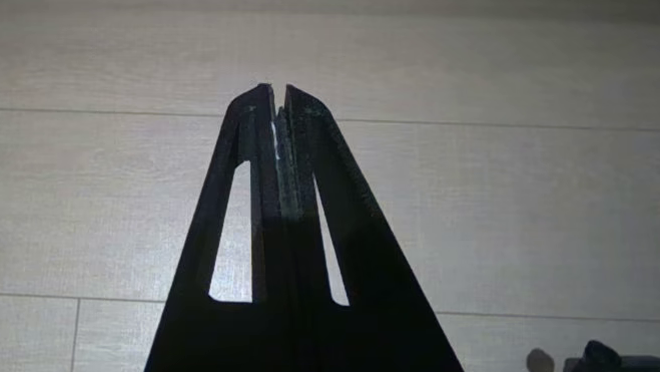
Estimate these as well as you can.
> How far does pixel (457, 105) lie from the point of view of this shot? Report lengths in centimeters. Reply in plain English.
The depth is 73.5 cm.
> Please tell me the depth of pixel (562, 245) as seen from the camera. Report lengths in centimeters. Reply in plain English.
Around 71.6 cm.
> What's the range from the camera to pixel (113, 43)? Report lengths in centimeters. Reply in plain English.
Its depth is about 69.6 cm.
